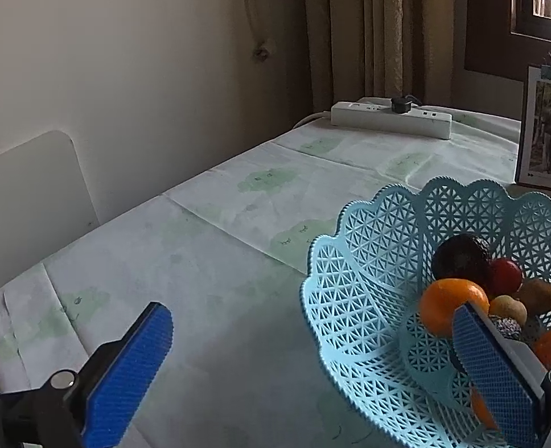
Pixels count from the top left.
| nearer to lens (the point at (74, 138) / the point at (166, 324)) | the point at (166, 324) |
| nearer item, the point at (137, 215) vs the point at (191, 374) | the point at (191, 374) |
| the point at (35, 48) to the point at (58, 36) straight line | 46 mm |
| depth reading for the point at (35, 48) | 421 mm |
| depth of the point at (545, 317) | 174 mm |
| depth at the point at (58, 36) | 442 mm |
